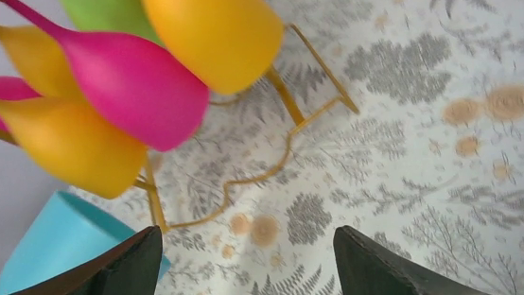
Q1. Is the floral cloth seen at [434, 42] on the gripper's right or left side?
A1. Going by the photo, right.

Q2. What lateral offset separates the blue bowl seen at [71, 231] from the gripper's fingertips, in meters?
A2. About 0.096m to the left, I think.

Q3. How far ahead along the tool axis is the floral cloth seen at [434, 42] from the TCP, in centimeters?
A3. 30.7cm along the approach axis.

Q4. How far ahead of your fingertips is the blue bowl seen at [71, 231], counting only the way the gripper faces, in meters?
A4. It's 0.028m.

